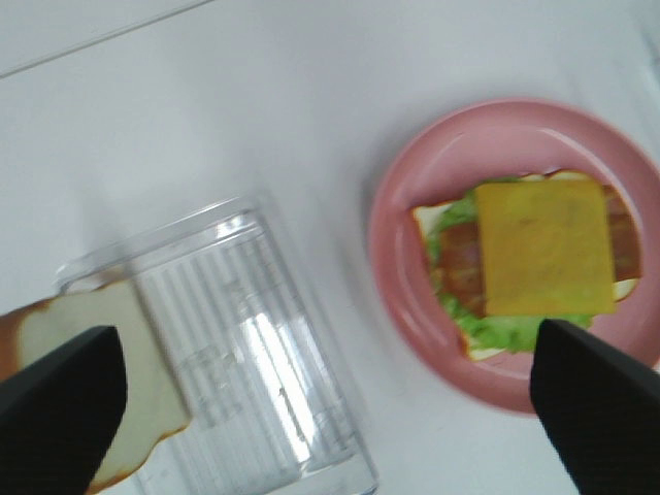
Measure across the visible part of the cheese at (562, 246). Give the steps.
Real size ≈ 7.8 cm
Endpoints: (482, 250), (609, 245)
Size in pixels = √((609 - 482)² + (250 - 245)²) = 127 px
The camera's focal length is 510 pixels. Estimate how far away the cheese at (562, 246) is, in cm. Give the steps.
Depth = focal length · real size / size in pixels = 510 · 7.8 / 127 = 31.3 cm
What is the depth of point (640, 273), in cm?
32.1
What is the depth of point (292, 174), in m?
0.360
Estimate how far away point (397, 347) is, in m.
0.353
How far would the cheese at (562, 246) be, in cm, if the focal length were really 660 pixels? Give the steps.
Depth = focal length · real size / size in pixels = 660 · 7.8 / 127 = 40.5 cm
